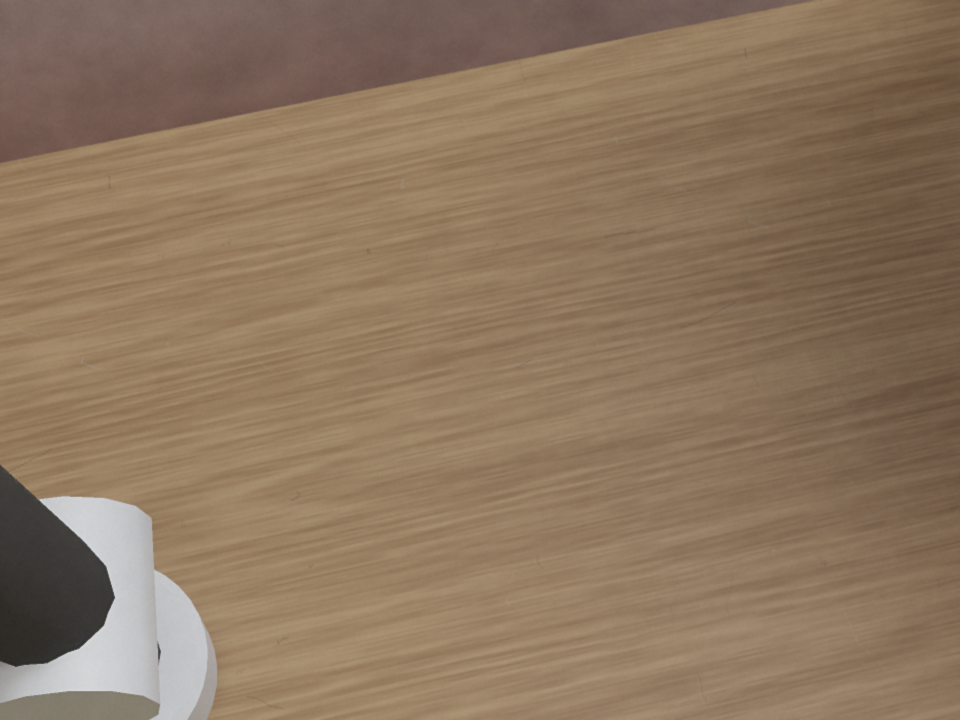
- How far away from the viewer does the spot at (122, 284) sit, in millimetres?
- ~796 mm.
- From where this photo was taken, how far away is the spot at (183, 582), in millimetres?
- ~737 mm.
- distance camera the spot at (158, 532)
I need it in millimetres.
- ~746 mm.
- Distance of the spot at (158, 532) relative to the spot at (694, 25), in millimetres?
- ~353 mm.
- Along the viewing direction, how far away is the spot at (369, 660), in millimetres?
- ~723 mm.
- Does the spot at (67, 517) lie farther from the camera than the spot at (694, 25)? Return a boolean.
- False
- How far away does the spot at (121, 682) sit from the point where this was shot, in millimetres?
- ~605 mm.
